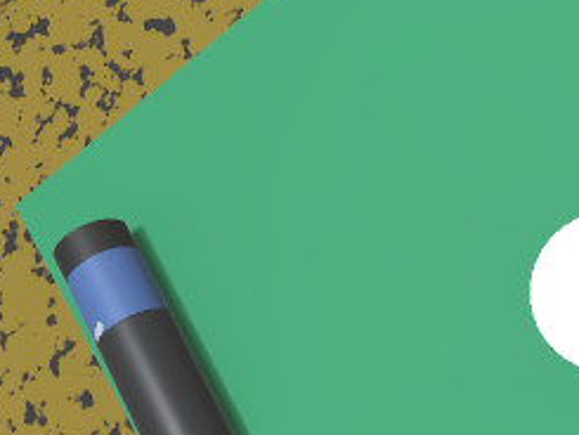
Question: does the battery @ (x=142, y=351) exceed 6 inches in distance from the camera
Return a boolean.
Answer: true

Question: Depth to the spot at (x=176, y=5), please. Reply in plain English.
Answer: Looks like 13.2 inches.

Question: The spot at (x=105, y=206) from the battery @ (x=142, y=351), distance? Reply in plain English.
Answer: Estimated: 2.2 inches.

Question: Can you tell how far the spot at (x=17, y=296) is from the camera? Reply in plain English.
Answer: It's about 13.4 inches away.

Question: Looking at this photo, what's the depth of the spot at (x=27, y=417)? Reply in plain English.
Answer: 13.0 inches.

